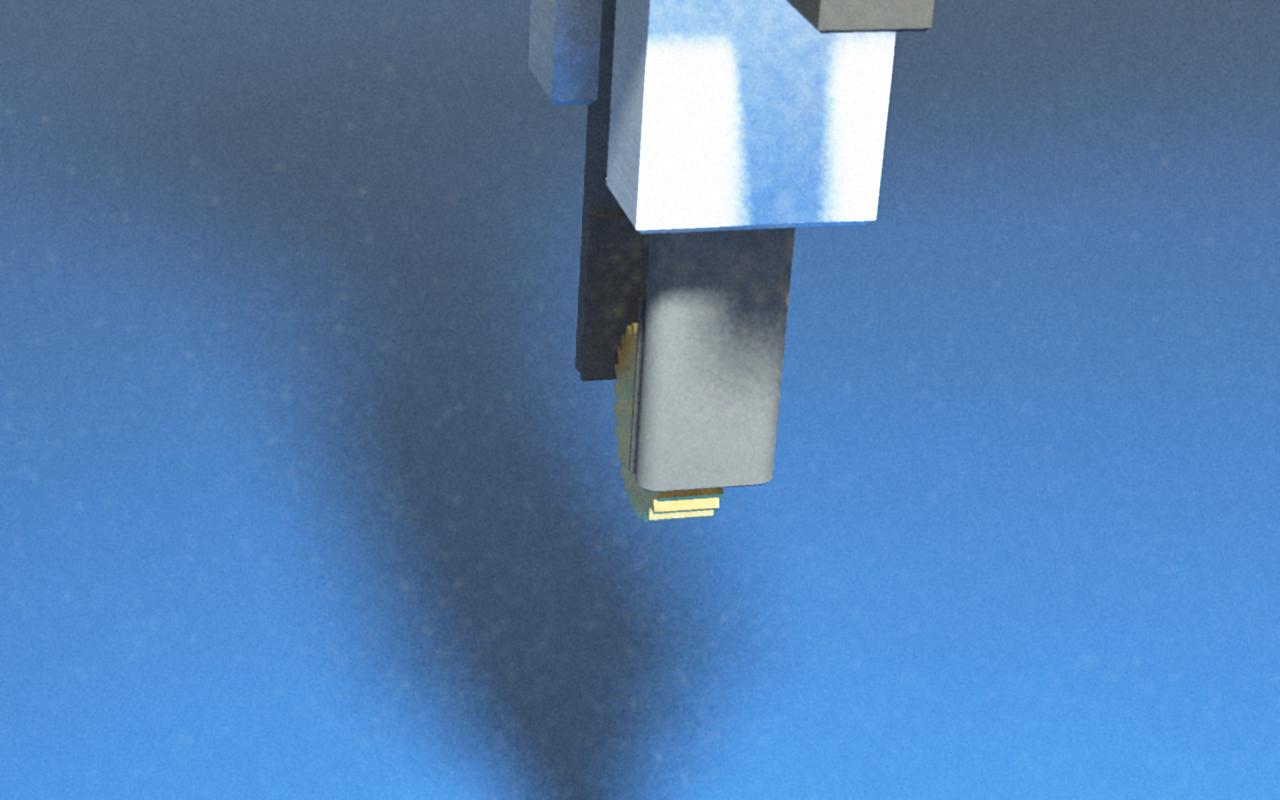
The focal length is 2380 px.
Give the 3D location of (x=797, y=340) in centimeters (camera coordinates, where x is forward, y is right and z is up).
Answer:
(79.1, 5.2, 2.0)

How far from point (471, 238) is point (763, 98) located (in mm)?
650

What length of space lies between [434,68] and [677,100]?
1042 mm

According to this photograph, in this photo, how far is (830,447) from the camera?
2.252 ft

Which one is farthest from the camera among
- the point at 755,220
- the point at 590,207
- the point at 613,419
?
the point at 613,419

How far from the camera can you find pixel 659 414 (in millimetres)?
323

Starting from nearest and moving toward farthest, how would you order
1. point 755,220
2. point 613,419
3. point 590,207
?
point 755,220 < point 590,207 < point 613,419

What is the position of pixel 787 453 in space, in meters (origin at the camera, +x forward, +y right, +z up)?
(0.682, 0.042, -0.015)

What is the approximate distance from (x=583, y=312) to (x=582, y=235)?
0.012 m

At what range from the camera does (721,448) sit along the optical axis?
327mm

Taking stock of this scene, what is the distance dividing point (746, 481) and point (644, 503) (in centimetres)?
2.1

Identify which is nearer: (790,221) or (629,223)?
(790,221)

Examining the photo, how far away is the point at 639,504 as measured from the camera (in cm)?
34.9

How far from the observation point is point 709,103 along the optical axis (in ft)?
0.959

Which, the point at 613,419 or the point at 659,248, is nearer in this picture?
the point at 659,248

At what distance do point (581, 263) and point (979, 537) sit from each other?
0.931 feet

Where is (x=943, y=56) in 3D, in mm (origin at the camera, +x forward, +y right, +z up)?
(1313, 168, 190)

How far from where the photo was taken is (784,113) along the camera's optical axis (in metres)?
0.295

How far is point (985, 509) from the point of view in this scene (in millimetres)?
635

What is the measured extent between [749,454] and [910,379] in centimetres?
42.4

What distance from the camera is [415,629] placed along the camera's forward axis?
22.32 inches

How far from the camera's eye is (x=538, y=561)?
0.607 metres
